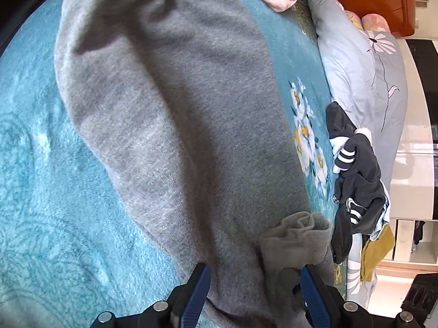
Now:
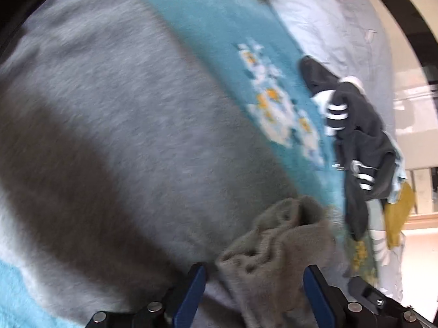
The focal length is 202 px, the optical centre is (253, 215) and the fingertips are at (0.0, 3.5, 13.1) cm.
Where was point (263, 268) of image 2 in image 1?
[289, 250]
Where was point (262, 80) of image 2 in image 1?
[300, 117]
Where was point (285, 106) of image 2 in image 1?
[310, 142]
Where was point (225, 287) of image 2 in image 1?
[261, 259]
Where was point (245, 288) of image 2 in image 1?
[277, 261]
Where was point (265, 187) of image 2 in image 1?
[292, 200]
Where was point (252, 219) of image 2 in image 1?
[281, 219]
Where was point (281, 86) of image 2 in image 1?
[310, 125]
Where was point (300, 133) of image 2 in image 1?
[315, 167]
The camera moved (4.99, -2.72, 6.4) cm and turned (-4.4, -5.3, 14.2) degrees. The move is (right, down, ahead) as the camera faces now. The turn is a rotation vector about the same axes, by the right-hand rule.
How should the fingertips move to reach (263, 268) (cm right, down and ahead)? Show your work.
Match in image 1: (289, 250)
Lens distortion: small
Corrected for the turn = (289, 250) rotated by (4.4, 5.3, -14.2) degrees = (314, 223)
Parallax in x = 314 - 263 = 51 px
Pixels from centre = 314 - 253 = 61 px
Depth = (focal length * move right - pixels from centre * move ahead) / parallax = (202 * 4.99 - 61 * 6.4) / 51 = (1007.98 - 390.4) / 51 = 617.58 / 51 = 12.1 cm
Right of the camera = (x - centre x) * depth / focal length = (263 - 253) * 12.1 / 202 = 0.6 cm
Down from the camera = (y - centre y) * depth / focal length = (268 - 215) * 12.1 / 202 = 3.2 cm
Offset = (right, down, depth) - fingertips = (0.6, 3.2, 12.1) - (0.0, 3.5, 13.1) = (0.6, -0.3, -1.0) cm
Would the fingertips close on that exact spot? yes
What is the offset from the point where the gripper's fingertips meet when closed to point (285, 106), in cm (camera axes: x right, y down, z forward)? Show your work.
Match in image 1: (310, 142)
Lens distortion: large, but it has little effect on this depth
Corrected for the turn = (310, 142) rotated by (4.4, 5.3, -14.2) degrees = (310, 107)
Parallax in x = 310 - 285 = 25 px
Pixels from centre = 310 - 253 = 57 px
Depth = (focal length * move right - pixels from centre * move ahead) / parallax = (202 * 4.99 - 57 * 6.4) / 25 = (1007.98 - 364.8) / 25 = 643.18 / 25 = 25.7 cm
Right of the camera: about 4.5 cm
Down from the camera: about -15.8 cm
Offset = (right, down, depth) - fingertips = (4.5, -15.8, 25.7) - (0.0, 3.5, 13.1) = (4.5, -19.3, 12.6) cm
Would the fingertips close on that exact spot? no
